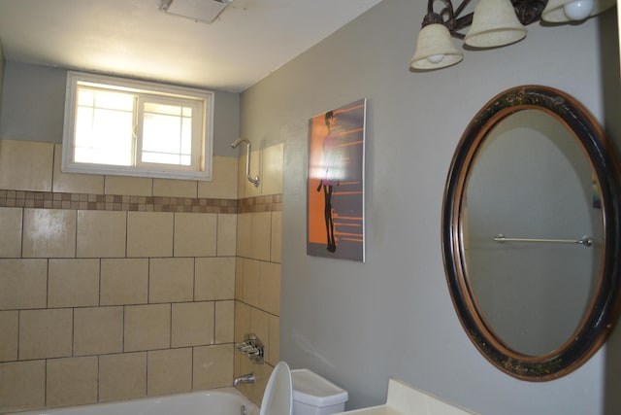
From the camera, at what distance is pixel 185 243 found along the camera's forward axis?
3346 mm

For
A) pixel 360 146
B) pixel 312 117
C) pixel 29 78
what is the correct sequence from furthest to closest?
pixel 29 78
pixel 312 117
pixel 360 146

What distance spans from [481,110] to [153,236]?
7.89 ft

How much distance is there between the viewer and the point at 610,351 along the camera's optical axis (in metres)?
1.13

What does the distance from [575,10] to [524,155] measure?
0.41m

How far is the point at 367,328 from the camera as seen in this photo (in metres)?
2.02

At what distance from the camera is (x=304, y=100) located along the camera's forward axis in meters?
2.63

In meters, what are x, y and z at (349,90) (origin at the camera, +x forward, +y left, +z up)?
(2.21, -0.18, 0.53)

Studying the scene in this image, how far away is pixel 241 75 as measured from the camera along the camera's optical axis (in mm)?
3137

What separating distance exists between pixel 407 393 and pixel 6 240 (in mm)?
2471

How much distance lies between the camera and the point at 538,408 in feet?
4.25

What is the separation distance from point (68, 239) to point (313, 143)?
170cm

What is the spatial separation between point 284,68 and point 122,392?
7.55 ft

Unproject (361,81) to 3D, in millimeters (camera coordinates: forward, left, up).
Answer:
(2131, -225, 557)

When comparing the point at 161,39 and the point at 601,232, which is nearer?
the point at 601,232

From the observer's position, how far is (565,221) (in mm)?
1260

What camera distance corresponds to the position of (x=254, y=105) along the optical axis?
3314mm

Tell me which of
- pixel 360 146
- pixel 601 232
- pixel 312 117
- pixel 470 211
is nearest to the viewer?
pixel 601 232

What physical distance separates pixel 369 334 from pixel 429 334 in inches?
14.4

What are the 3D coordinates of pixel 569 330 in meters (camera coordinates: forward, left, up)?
(1.23, -0.66, -0.31)

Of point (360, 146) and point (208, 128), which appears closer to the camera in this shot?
point (360, 146)

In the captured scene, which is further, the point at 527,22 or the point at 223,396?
the point at 223,396

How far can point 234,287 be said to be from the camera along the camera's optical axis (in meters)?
3.49
